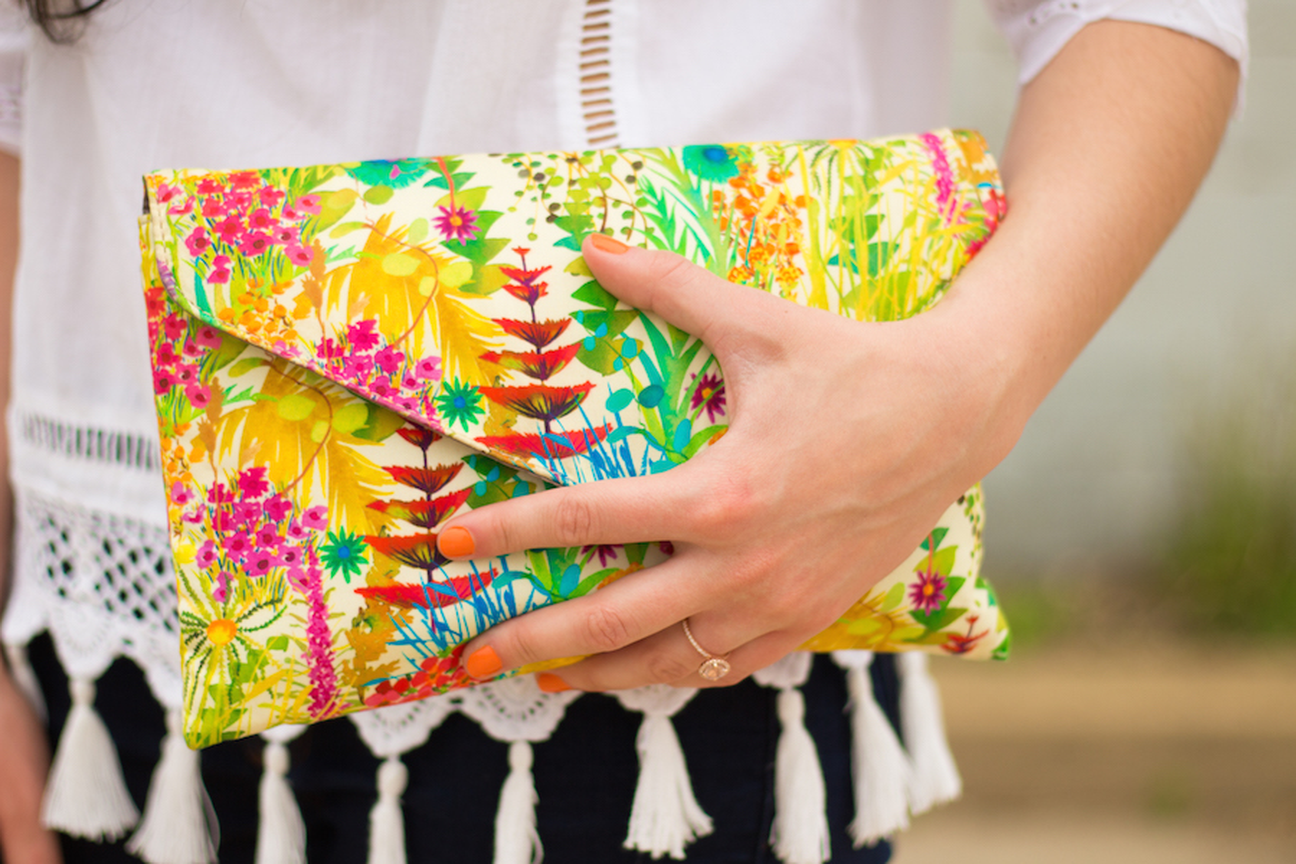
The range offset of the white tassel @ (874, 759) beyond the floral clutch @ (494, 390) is 8.6 centimeters.
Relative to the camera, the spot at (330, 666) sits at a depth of 31.6 centimeters.
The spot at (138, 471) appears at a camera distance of 38.9 centimeters.
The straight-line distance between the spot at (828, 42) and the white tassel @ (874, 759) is 25.9 centimeters.
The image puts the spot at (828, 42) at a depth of 37.7 centimeters.
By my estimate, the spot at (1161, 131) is 35.0 centimeters from the camera.
